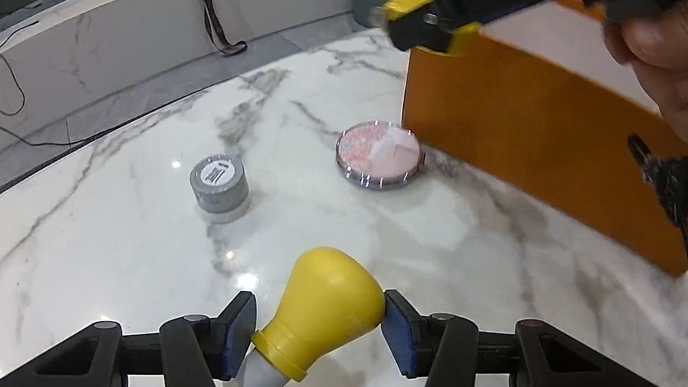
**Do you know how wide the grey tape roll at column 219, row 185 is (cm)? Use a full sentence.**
To grasp the grey tape roll at column 219, row 185, the gripper must open about 3.9cm.

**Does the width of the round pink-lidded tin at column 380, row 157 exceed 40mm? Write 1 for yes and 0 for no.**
1

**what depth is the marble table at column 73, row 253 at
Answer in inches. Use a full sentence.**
The depth of the marble table at column 73, row 253 is 11.0in.

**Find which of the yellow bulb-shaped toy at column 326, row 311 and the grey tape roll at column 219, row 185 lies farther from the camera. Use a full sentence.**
Comparing the grey tape roll at column 219, row 185 and the yellow bulb-shaped toy at column 326, row 311, the more distant object is the grey tape roll.

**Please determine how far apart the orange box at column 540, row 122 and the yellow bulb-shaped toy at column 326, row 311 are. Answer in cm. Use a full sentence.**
As the crow flies, the orange box at column 540, row 122 to the yellow bulb-shaped toy at column 326, row 311 is 23.0cm.

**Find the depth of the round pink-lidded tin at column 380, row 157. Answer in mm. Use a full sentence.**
The z-distance from the camera to the round pink-lidded tin at column 380, row 157 is 321mm.

